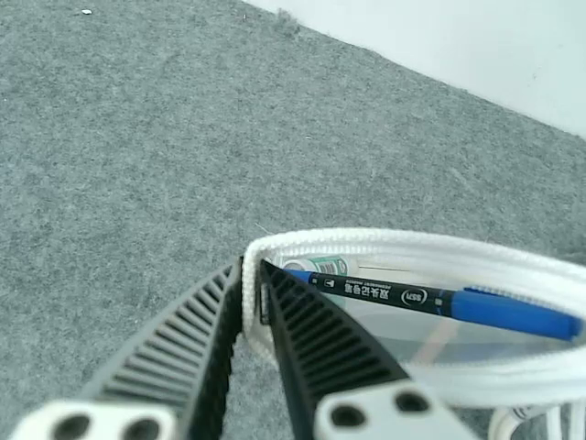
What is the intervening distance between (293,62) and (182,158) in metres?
0.184

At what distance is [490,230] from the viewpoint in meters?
0.439

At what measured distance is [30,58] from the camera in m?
0.433

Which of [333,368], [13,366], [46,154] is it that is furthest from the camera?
[46,154]

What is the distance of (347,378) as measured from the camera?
0.278 feet

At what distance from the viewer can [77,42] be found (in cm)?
44.9

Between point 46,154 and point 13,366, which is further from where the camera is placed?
point 46,154

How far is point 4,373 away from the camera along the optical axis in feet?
0.934

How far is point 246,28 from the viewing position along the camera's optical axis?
0.493 meters

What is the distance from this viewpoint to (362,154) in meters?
0.450

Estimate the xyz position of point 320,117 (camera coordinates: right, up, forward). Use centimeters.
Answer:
(3.2, 11.8, 45.9)

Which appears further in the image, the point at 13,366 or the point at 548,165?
the point at 548,165

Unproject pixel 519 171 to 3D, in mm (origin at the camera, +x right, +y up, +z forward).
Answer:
(259, 59, 471)

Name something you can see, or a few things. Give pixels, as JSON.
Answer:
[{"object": "pouch", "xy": [393, 245]}, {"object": "blue pen", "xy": [440, 298]}]

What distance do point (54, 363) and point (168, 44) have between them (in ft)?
1.130

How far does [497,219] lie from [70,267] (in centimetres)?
41.5

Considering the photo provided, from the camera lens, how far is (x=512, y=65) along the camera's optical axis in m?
0.478

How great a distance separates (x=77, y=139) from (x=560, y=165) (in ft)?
1.715
